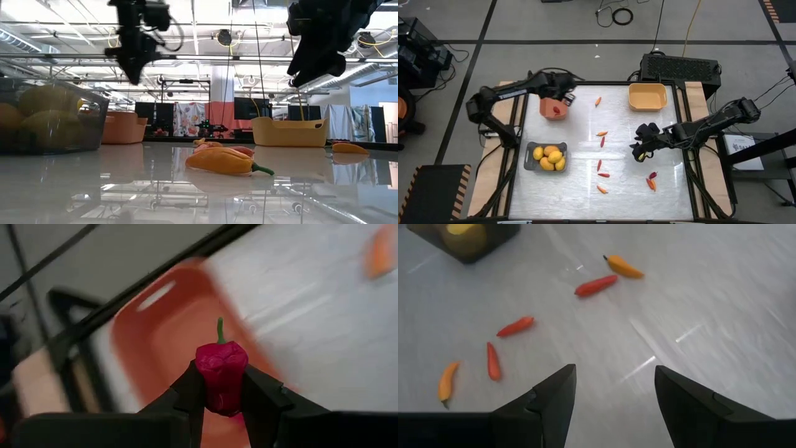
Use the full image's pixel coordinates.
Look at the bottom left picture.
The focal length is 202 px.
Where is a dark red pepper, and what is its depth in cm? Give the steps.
Position in the image: (221, 376)
Opposite edges: (195, 362), (244, 370)
Size in the image = sqrt((244 - 195)^2 + (370 - 362)^2) = 50 px
True size ≈ 2.2 cm
Distance from the camera = focal length * true size / size in the image = 202 * 2.2 / 50 = 8.9 cm
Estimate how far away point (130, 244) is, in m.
1.121
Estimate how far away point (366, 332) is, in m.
0.229
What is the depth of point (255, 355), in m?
0.255
